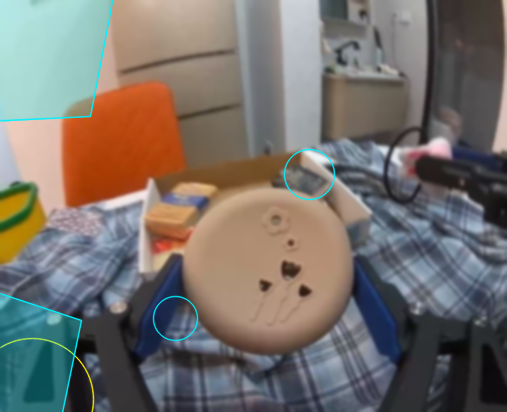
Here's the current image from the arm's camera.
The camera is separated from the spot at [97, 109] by 20 inches.
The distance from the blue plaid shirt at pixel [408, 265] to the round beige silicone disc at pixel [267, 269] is 8 inches.
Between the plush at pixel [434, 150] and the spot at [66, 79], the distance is 64 inches.
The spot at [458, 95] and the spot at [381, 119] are 44 inches apart.
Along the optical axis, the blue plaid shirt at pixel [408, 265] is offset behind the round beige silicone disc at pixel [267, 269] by 5 inches.
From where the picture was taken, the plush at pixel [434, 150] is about 5 inches away.
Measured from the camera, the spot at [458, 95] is 61 inches away.
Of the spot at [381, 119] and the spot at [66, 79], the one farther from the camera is the spot at [381, 119].
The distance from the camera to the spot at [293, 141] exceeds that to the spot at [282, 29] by 14 inches.
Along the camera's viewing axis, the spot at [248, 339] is 4 inches out.
